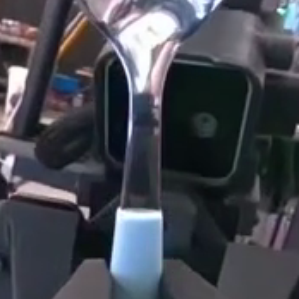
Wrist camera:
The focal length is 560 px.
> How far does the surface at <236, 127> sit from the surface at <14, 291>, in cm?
8.4 cm
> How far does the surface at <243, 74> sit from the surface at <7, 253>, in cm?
8.8 cm
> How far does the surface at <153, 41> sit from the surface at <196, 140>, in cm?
6.8 cm
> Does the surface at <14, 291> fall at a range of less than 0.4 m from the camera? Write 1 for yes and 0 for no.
1
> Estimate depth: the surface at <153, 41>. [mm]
115 mm
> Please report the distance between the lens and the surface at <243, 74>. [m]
0.168 m
